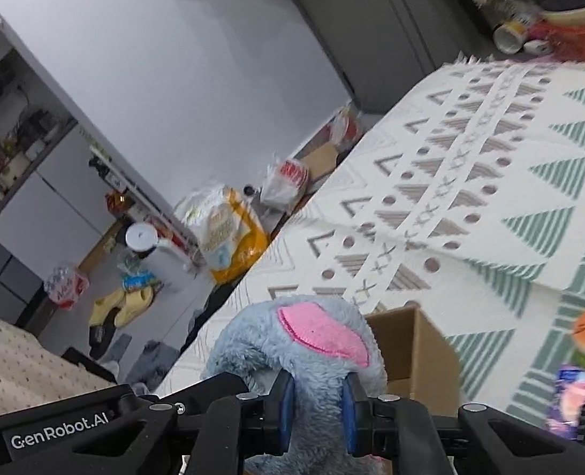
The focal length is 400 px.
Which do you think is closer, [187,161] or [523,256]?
[523,256]

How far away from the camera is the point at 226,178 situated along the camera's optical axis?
1469 millimetres

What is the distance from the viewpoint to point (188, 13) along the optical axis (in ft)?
4.04

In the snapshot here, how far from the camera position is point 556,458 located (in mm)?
52

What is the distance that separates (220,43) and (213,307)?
0.94 m

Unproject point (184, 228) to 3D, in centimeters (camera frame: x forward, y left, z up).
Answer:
(140.0, 38.5, 3.7)

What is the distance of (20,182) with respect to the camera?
198.1cm

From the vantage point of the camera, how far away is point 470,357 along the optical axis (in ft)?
0.99

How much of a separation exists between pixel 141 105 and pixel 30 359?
897 millimetres

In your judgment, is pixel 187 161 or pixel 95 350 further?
pixel 95 350

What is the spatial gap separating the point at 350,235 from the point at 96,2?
1.21 metres

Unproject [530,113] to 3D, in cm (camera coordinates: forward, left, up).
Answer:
(44.5, -31.0, 17.4)

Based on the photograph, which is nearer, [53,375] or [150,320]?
[53,375]

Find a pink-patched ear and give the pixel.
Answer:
[324,334]

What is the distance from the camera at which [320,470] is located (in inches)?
4.91

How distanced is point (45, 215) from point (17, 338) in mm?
1732

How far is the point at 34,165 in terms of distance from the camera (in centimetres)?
202.0

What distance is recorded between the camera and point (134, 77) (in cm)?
119.6
